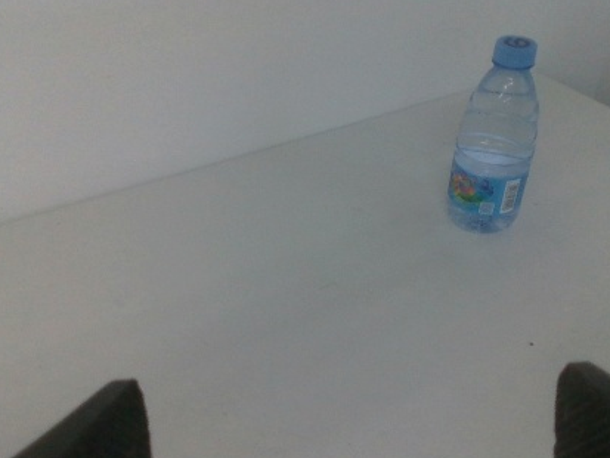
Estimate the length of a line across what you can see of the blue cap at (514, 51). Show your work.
Actual span ≈ 3.0 cm
Edge pixels: (496, 48), (535, 56)
Apparent span = √((535 − 496)² + (56 − 48)²) = 40 px
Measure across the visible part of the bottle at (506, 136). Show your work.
Actual span ≈ 5.9 cm
Edge pixels: (462, 125), (533, 143)
Apparent span = √((533 − 462)² + (143 − 125)²) = 73 px
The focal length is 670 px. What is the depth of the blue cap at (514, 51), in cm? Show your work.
Depth = focal length × actual span / apparent span = 670 × 3.0 / 40 = 50.2 cm
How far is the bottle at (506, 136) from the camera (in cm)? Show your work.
Depth = focal length × actual span / apparent span = 670 × 5.9 / 73 = 54.2 cm
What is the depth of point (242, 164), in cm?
70.8
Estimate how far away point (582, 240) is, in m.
0.609
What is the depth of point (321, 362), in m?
0.481
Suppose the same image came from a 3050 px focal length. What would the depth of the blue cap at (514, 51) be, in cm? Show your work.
Depth = focal length × actual span / apparent span = 3050 × 3.0 / 40 = 228.8 cm
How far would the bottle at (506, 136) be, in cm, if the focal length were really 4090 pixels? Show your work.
Depth = focal length × actual span / apparent span = 4090 × 5.9 / 73 = 330.6 cm
